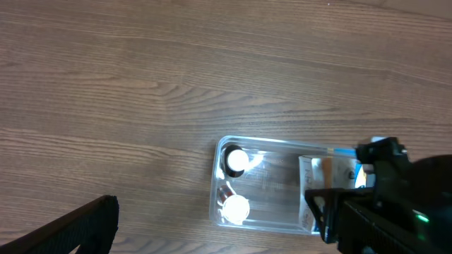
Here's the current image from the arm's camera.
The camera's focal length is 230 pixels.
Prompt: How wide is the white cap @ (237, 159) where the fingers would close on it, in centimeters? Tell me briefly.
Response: The physical width of the white cap @ (237, 159) comes out to 2.9 cm.

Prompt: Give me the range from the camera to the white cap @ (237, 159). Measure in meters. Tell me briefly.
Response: The white cap @ (237, 159) appears at a camera distance of 0.320 m.

